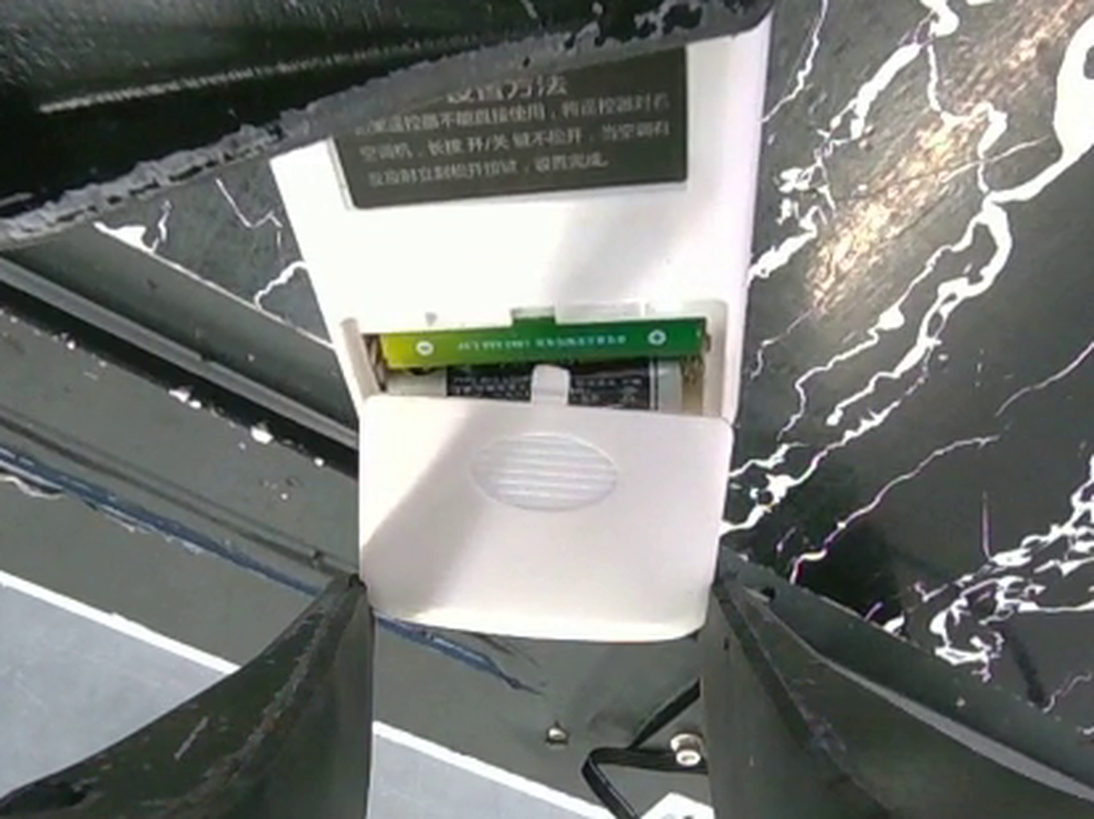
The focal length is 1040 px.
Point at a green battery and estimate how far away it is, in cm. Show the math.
Position in the image: (529, 339)
Edges: (379, 347), (704, 335)
Apparent size = sqrt((704 - 379)**2 + (347 - 335)**2) = 325 px
Actual size ~ 4.2 cm
Depth = focal length * actual size / apparent size = 1040 * 4.2 / 325 = 13.4 cm
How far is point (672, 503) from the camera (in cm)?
14.3
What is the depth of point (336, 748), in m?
0.108
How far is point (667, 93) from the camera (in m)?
0.102
